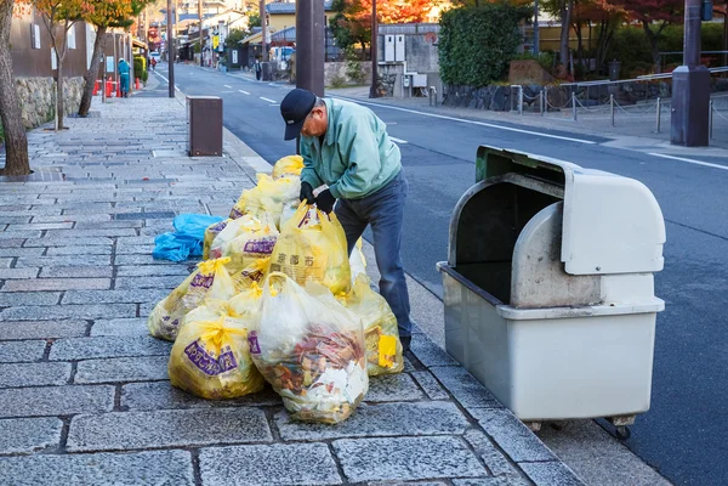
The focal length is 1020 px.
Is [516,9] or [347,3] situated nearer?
[516,9]

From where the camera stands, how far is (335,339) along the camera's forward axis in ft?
14.7

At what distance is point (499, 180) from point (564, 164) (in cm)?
79

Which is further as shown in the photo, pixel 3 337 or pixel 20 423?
pixel 3 337

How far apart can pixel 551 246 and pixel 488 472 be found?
1.12 meters

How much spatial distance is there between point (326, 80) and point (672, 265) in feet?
168

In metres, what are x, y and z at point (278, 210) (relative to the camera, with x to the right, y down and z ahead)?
(-0.61, -0.23, 7.25)

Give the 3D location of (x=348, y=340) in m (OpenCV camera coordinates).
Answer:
(-0.07, 0.43, 4.54)

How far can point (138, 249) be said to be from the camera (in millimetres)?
8773

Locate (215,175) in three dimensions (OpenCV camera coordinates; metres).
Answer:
(-2.04, -0.93, 14.02)

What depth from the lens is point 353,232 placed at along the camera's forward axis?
232 inches

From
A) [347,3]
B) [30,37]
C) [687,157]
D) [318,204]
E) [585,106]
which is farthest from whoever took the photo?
[347,3]

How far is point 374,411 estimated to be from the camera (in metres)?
4.63

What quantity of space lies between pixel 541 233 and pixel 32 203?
331 inches

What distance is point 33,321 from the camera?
20.6 feet

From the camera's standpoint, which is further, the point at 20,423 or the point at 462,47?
the point at 462,47

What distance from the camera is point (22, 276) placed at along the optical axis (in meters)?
7.59

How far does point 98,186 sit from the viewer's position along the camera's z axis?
13.2 m

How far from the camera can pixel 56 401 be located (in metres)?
4.73

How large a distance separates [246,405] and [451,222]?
1634mm

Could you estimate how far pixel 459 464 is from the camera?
3.99 m

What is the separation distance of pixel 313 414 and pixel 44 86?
23.1m

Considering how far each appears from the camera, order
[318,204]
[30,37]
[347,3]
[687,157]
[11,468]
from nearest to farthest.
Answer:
[11,468], [318,204], [687,157], [30,37], [347,3]
